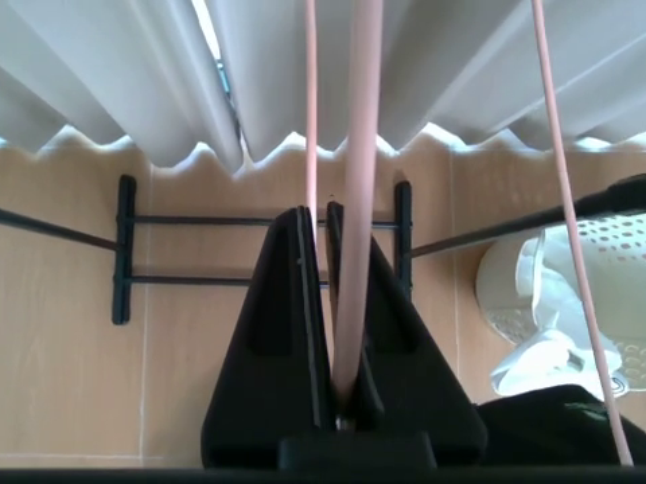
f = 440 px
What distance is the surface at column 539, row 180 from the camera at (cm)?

130.3 centimeters

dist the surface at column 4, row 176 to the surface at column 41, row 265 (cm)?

28.3 centimeters

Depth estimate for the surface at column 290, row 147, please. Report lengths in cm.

126.6 centimeters

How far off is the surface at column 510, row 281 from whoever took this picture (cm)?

99.0 centimeters

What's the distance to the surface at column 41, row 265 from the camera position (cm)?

114.2 centimeters

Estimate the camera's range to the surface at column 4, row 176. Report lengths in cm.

117.1 centimeters

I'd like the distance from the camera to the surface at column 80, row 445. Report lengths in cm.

108.2 centimeters

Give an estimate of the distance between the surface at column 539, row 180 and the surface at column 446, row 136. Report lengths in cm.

28.8 centimeters

